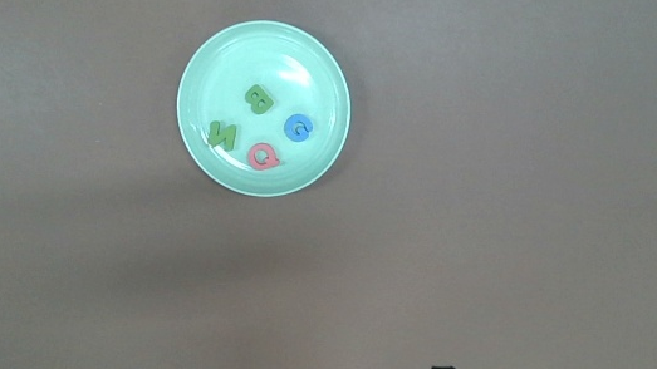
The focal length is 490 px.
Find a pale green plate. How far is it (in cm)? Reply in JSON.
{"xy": [264, 97], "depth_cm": 56.8}
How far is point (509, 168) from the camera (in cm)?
58.7
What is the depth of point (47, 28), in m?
0.557
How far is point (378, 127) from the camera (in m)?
0.578
